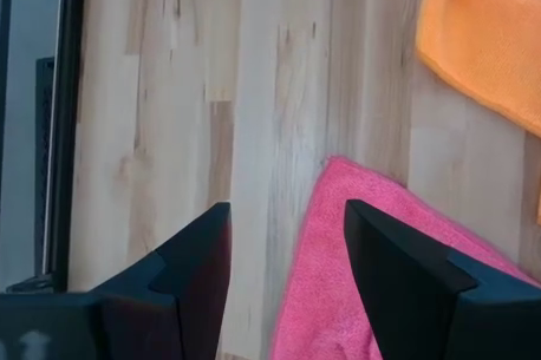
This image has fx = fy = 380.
> Suppose the orange towel near 521,27 gets nudged to the left in the picture; would it end up more centred?
yes
> Which half of the photo would you search to find the part of the orange towel near 521,27, right or left?
right
